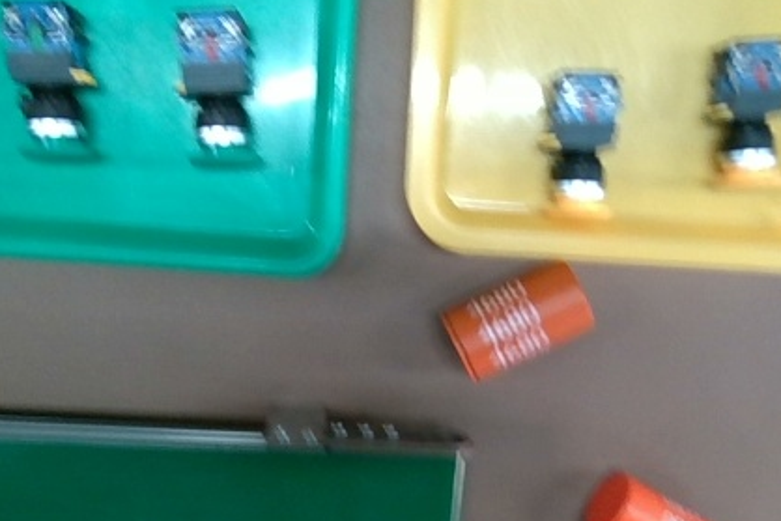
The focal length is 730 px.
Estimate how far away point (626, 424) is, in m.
0.480
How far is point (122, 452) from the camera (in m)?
0.390
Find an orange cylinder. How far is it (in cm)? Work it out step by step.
Position in the image: (535, 312)
Edge pixels: (459, 350), (582, 288)
Size in pixels = √((582 - 459)² + (350 - 288)²) = 138 px
Real size ≈ 8.2 cm
Depth = focal length · real size / size in pixels = 730 · 8.2 / 138 = 43.4 cm
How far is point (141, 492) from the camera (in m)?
0.396
